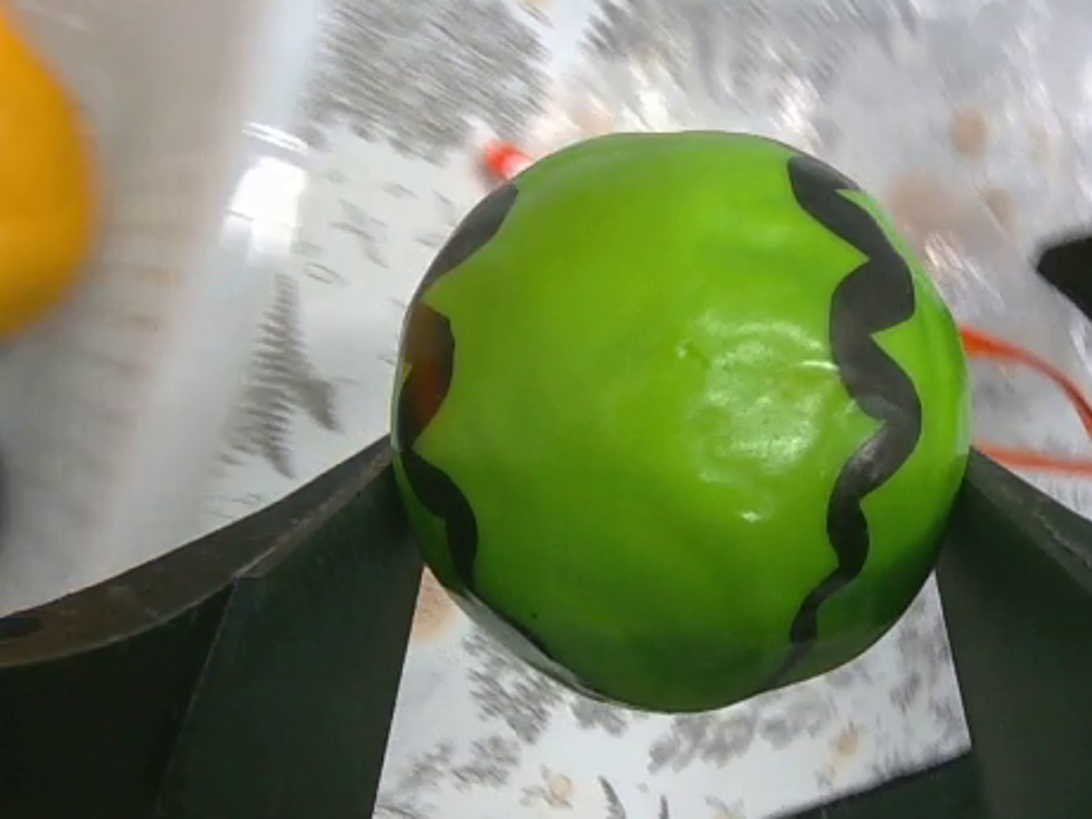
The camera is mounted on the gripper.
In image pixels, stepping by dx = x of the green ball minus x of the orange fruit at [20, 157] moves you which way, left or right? Right.
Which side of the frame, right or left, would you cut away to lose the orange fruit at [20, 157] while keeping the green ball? Left.
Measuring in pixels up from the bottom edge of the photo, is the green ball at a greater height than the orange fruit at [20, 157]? No.
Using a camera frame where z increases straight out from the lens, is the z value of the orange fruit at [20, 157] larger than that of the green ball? Yes.
